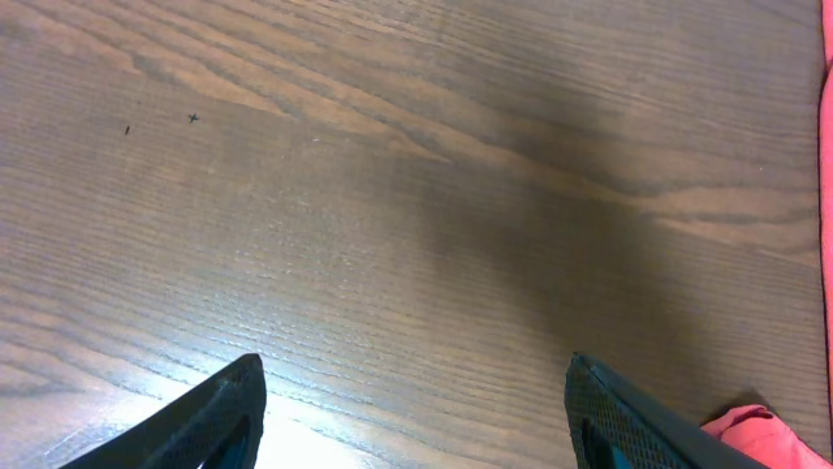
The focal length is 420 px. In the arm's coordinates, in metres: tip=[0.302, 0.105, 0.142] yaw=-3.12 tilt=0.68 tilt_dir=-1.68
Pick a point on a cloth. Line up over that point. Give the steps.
Cloth: at (750, 429)
Going straight down, the gripper lands at: (384, 356)
Offset right in the picture ≈ 0.218 m
Offset up in the picture ≈ -0.041 m
Picture right, in the arm's axes = (cos(yaw), sin(yaw)) = (cos(-3.12), sin(-3.12)) = (-1.000, -0.022)
Picture up, in the arm's axes = (-sin(yaw), cos(yaw)) = (0.022, -1.000)
Move = offset right * picture right + offset up * picture up = 0.218 * (-1.000, -0.022) + (-0.041) * (0.022, -1.000) = (-0.219, 0.036) m
Target = tip + move = (0.302, 0.105) + (-0.219, 0.036) = (0.083, 0.141) m
Distance to move = sqrt((-0.219)^2 + 0.036^2) = 0.222 m
Lined up to begin with (within 0.02 m)? 0.222 >= 0.02, so no
